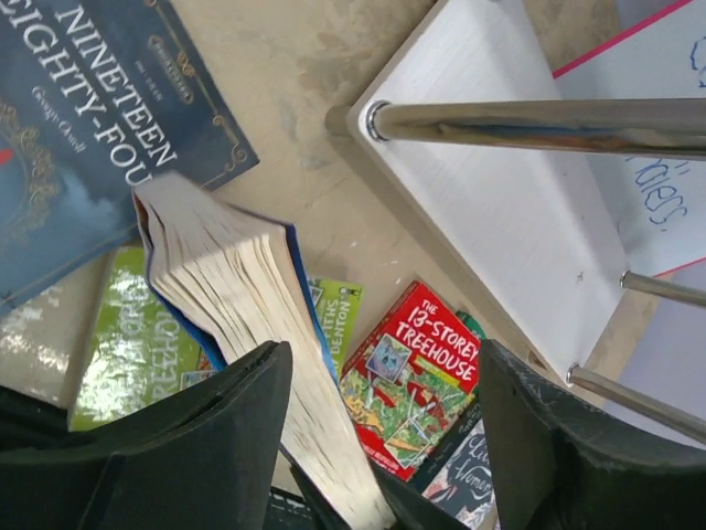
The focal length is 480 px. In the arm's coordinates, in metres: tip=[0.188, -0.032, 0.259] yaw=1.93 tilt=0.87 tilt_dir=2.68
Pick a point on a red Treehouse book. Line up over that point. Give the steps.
Red Treehouse book: pixel (409, 380)
Going straight down, the gripper lands at: (287, 296)
Error right in the image ≈ 0.206 m
Error up in the image ≈ -0.180 m
Image right, in the arm's axes = (cos(yaw), sin(yaw)) = (cos(1.93), sin(1.93)) = (-0.352, 0.936)
Image up, in the arm's axes = (-sin(yaw), cos(yaw)) = (-0.936, -0.352)
Move = error right · image right + error up · image up = 0.206 · (-0.352, 0.936) + (-0.180) · (-0.936, -0.352) = (0.096, 0.256) m
New position = tip + move = (0.188, -0.032) + (0.096, 0.256) = (0.284, 0.224) m
Length of the move = √(0.096² + 0.256²) = 0.273 m
Already lined up (within 0.02 m)? 0.273 ≥ 0.02, so no
